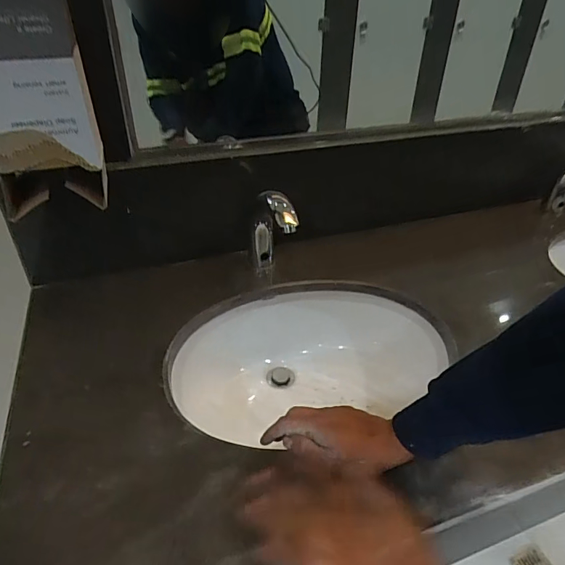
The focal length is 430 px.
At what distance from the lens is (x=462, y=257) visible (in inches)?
40.85

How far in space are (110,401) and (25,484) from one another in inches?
5.03

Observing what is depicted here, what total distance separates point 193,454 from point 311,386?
37.7 centimetres

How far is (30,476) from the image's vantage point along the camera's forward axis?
0.472m

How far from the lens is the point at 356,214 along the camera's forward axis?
1053mm

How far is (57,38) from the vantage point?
47.3 centimetres

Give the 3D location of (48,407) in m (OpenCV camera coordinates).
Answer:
(-0.297, 0.159, 0.546)

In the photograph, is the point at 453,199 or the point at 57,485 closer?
the point at 57,485

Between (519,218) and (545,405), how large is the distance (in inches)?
30.33

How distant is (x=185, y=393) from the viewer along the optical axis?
733mm

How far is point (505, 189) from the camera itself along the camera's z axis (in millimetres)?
1167

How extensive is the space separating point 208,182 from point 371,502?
1.911ft

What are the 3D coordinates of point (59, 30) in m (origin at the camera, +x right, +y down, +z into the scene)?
(-0.248, -0.280, 0.480)

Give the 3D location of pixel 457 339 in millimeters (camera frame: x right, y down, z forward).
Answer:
(275, 89, 676)

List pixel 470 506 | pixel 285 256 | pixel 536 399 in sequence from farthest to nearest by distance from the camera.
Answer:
pixel 285 256 > pixel 470 506 > pixel 536 399

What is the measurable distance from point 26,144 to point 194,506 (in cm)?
46.6

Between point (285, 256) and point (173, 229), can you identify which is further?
point (285, 256)

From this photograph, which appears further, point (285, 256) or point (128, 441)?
point (285, 256)

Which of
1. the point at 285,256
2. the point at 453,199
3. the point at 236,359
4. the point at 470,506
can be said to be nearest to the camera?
the point at 470,506

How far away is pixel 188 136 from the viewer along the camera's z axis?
57.59 inches

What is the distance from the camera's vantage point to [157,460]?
1.621ft

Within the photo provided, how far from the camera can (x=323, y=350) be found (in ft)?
2.891

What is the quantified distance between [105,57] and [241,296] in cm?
41.2
